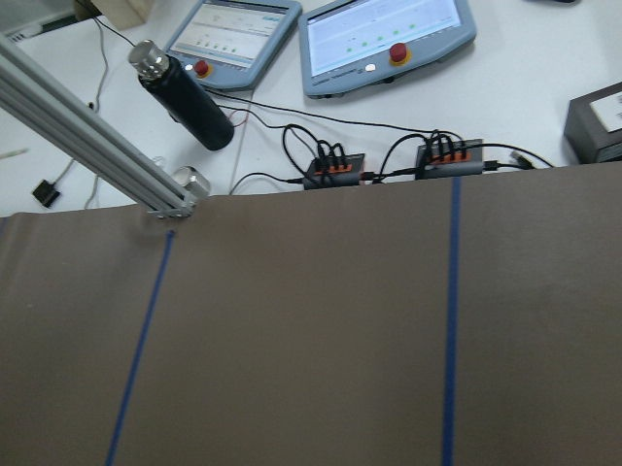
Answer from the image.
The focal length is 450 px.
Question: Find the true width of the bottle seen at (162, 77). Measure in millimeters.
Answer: About 65 mm

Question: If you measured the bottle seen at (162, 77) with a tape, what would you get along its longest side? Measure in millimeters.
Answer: About 228 mm

